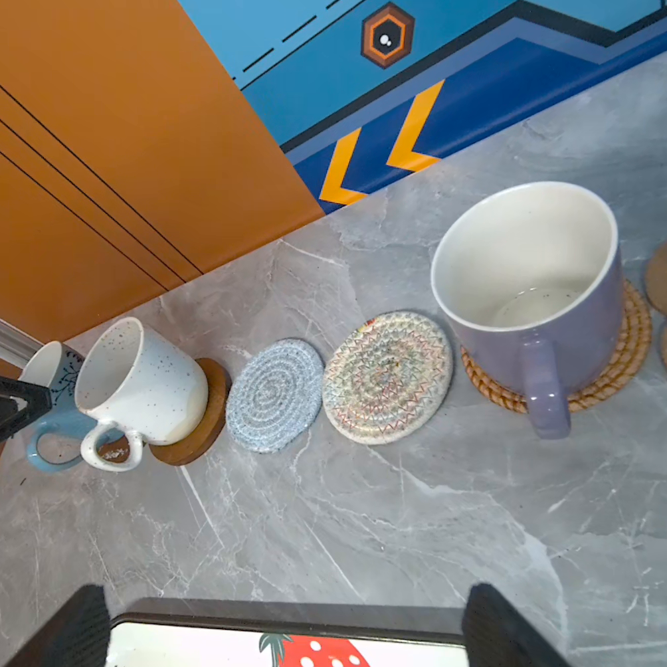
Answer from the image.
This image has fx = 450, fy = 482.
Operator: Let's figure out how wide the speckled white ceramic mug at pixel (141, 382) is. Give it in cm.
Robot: Just about 11.4 cm.
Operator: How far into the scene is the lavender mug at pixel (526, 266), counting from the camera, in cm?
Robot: 27.5 cm from the camera.
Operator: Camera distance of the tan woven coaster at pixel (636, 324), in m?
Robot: Roughly 0.261 m.
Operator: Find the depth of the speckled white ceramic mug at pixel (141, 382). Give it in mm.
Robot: Approximately 375 mm.
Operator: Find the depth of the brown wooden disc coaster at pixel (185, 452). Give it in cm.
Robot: The camera is 43.0 cm from the brown wooden disc coaster at pixel (185, 452).
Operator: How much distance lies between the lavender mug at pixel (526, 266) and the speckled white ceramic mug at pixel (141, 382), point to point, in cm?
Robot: My estimate is 29.7 cm.
